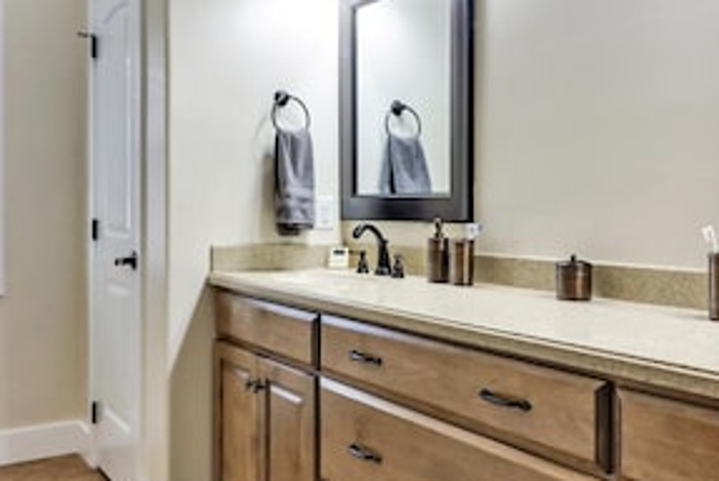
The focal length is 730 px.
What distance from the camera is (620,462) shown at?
3.87ft

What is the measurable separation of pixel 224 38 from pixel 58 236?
147 centimetres

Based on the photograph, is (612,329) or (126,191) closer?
(612,329)

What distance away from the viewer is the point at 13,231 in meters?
3.34

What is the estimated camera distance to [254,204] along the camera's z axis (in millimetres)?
2661

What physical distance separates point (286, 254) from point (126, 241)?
2.25 feet

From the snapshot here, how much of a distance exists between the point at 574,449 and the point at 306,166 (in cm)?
166

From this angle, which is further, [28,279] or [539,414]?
[28,279]

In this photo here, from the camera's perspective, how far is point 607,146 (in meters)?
1.86

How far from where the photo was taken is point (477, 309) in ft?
5.54

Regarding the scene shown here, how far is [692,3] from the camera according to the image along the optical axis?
166 cm

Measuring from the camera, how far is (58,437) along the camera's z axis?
136 inches

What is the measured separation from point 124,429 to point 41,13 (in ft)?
6.34

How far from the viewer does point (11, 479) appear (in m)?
3.17

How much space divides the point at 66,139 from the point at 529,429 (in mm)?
2830

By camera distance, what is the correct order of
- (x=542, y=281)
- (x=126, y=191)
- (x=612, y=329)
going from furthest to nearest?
1. (x=126, y=191)
2. (x=542, y=281)
3. (x=612, y=329)

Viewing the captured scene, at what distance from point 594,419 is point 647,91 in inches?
35.8

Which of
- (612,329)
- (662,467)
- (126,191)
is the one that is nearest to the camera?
(662,467)

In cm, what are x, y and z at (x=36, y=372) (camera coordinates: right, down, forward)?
(-151, 61, 341)

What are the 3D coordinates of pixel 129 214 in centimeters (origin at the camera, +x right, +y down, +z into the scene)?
(-91, -11, 287)

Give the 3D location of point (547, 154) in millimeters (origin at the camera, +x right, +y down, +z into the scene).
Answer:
(520, -243, 2024)

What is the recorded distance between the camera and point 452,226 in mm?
2360

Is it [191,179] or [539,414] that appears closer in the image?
[539,414]
